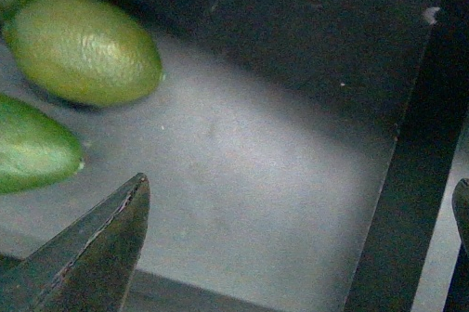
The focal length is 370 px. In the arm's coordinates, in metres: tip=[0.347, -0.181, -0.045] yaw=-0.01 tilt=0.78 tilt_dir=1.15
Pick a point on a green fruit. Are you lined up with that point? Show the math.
Green fruit: pixel (23, 150)
Where the gripper would land if lowered vertically: (189, 177)
Offset right in the image: about -0.091 m
Offset up in the image: about 0.012 m
Image right, in the arm's axes = (cos(yaw), sin(yaw)) = (cos(-0.01), sin(-0.01)) = (1.000, -0.010)
Image up, in the arm's axes = (-sin(yaw), cos(yaw)) = (0.010, 1.000)
Move = offset right * image right + offset up * image up = -0.091 * (1.000, -0.010) + 0.012 * (0.010, 1.000) = (-0.091, 0.013) m
New position = tip + move = (0.347, -0.181) + (-0.091, 0.013) = (0.256, -0.168) m
Length of the move = sqrt((-0.091)^2 + 0.013^2) = 0.092 m
Lined up (within 0.02 m)? 0.092 >= 0.02, so no
